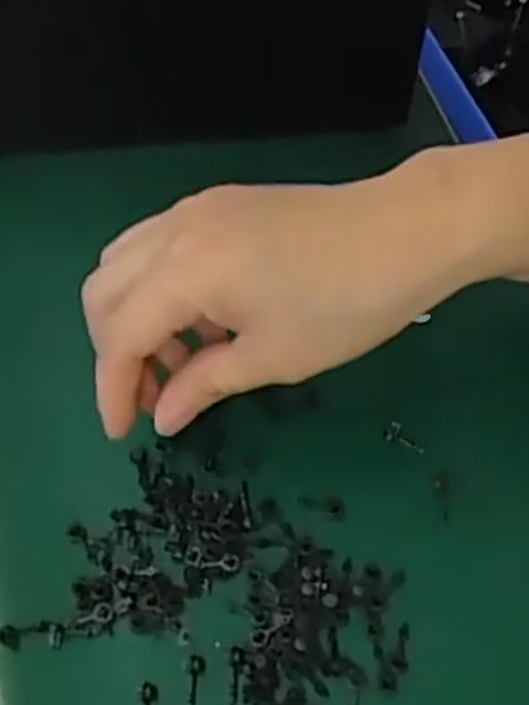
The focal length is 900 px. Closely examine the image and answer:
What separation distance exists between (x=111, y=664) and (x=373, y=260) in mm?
164

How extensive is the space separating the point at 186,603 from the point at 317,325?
0.117 metres

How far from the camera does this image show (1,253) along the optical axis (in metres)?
0.399

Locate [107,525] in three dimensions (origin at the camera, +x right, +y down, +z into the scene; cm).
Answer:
(-5.7, 6.4, 33.5)

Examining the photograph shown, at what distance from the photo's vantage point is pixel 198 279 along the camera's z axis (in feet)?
0.890

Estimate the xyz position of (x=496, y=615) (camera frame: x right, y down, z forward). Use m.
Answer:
(0.084, 0.095, 0.318)

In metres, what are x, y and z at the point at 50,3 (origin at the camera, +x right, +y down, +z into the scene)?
(-0.083, -0.136, 0.361)

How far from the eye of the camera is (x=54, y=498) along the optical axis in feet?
1.108

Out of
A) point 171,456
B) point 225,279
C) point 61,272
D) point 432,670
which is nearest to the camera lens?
point 225,279

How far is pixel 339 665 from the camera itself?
0.310 meters

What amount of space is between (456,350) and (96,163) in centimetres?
19.3

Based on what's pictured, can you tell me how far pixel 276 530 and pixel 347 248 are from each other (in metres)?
0.117

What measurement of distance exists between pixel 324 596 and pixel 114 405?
3.94 inches

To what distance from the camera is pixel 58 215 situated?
41.7 cm

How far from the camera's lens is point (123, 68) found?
0.397 m

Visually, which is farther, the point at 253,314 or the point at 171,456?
the point at 171,456

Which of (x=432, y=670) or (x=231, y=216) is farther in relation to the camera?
(x=432, y=670)

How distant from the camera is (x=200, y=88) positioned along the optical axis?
41.3 centimetres

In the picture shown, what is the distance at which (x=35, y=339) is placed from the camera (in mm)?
376

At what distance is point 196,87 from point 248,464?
176mm

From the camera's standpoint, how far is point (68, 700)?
0.302 metres

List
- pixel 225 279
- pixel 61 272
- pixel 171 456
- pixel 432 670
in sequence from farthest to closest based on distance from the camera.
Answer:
pixel 61 272 → pixel 171 456 → pixel 432 670 → pixel 225 279

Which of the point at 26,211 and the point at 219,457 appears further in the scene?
the point at 26,211
